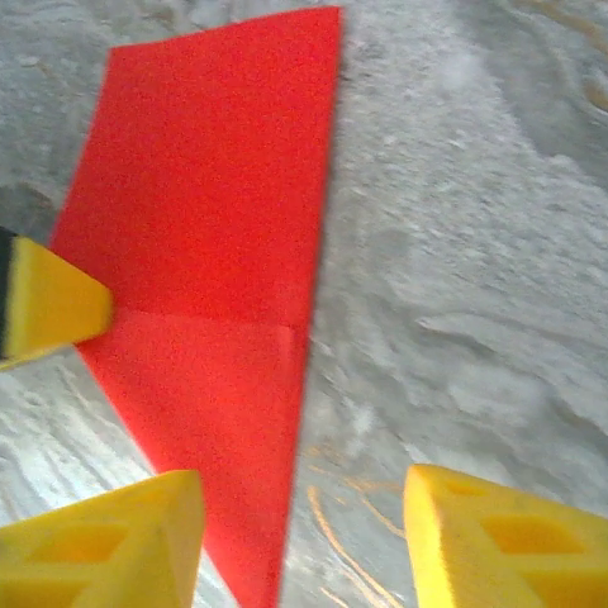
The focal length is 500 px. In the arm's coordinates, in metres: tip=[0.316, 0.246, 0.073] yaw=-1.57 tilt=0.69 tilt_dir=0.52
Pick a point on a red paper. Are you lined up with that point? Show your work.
Red paper: pixel (209, 215)
Where the gripper would land if it went straight down: (376, 449)
Gap right in the picture ≈ -0.053 m
Gap up in the picture ≈ 0.077 m
Picture right, in the arm's axes = (cos(yaw), sin(yaw)) = (cos(-1.57), sin(-1.57)) = (0.001, -1.000)
Picture up, in the arm's axes = (-sin(yaw), cos(yaw)) = (1.000, 0.001)
Move = gap right × picture right + gap up × picture up = -0.053 × (0.001, -1.000) + 0.077 × (1.000, 0.001) = (0.077, 0.053) m
Target = tip + move = (0.316, 0.246) + (0.077, 0.053) = (0.393, 0.299) m
Length of the move = √(0.077² + 0.053²) = 0.093 m
Lined up (within 0.02 m)? 0.093 ≥ 0.02, so no
